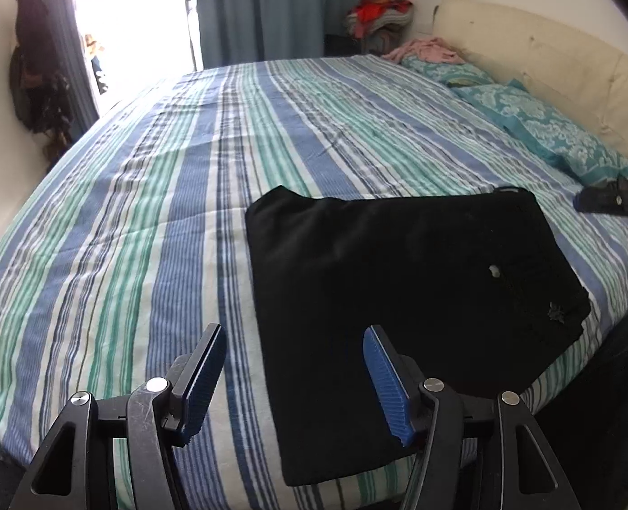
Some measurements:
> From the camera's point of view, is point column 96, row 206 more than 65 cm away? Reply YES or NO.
NO
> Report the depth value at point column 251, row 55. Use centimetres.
about 184.2 cm
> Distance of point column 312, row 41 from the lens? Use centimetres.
about 177.0 cm
